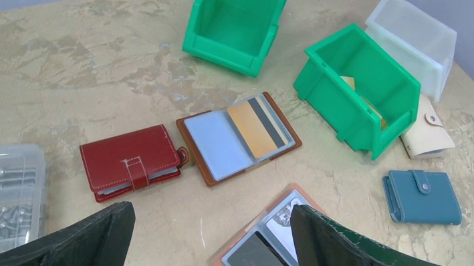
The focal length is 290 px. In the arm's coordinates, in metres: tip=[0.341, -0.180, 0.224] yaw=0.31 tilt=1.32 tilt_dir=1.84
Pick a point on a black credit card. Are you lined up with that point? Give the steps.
Black credit card: pixel (255, 260)
Where the gripper would land if lowered straight down: (189, 265)
Error right in the image: about 0.076 m
Error up in the image: about 0.005 m
Image right, in the arm's axes = (cos(yaw), sin(yaw)) = (cos(0.31), sin(0.31)) = (0.952, 0.305)
Image up, in the arm's axes = (-sin(yaw), cos(yaw)) = (-0.305, 0.952)
Move = error right * image right + error up * image up = 0.076 * (0.952, 0.305) + 0.005 * (-0.305, 0.952) = (0.071, 0.028) m
Goal = tip + move = (0.341, -0.180) + (0.071, 0.028) = (0.412, -0.152) m
Distance to move = sqrt(0.071^2 + 0.028^2) = 0.076 m
Lined up (within 0.02 m)? 0.076 >= 0.02, so no
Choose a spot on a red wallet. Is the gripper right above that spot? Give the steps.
Red wallet: pixel (133, 160)
Where the gripper would land if lowered straight down: (189, 265)
Error right in the image: about -0.072 m
Error up in the image: about 0.108 m
Image right, in the arm's axes = (cos(yaw), sin(yaw)) = (cos(0.31), sin(0.31)) = (0.952, 0.305)
Image up, in the arm's axes = (-sin(yaw), cos(yaw)) = (-0.305, 0.952)
Move = error right * image right + error up * image up = -0.072 * (0.952, 0.305) + 0.108 * (-0.305, 0.952) = (-0.101, 0.081) m
Goal = tip + move = (0.341, -0.180) + (-0.101, 0.081) = (0.240, -0.099) m
Distance to move = sqrt((-0.101)^2 + 0.081^2) = 0.129 m
Lined up (within 0.02 m)? 0.129 >= 0.02, so no
